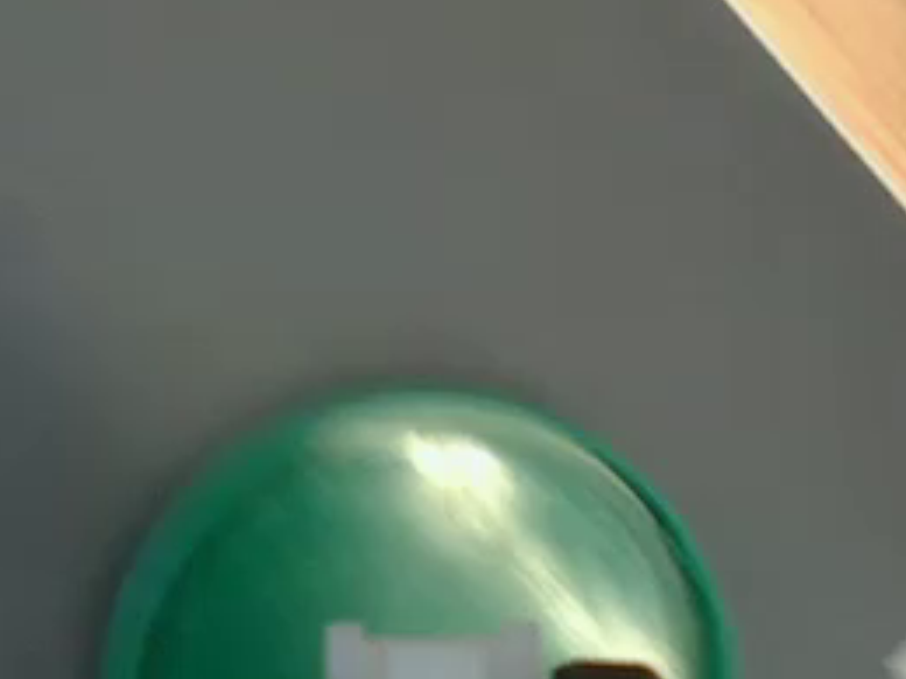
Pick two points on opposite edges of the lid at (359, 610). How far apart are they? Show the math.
Real span ≈ 8.4 cm
Endpoints: (107, 658), (695, 547)
Apparent span = √((695 - 107)² + (658 - 547)²) = 598 px
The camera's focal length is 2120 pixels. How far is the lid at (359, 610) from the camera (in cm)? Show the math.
Depth = focal length · real span / apparent span = 2120 · 8.4 / 598 = 29.8 cm
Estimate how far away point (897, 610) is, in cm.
31.1
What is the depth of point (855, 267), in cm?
30.7
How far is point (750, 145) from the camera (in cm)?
30.4
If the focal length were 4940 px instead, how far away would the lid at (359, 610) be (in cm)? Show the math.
Depth = focal length · real span / apparent span = 4940 · 8.4 / 598 = 69.4 cm
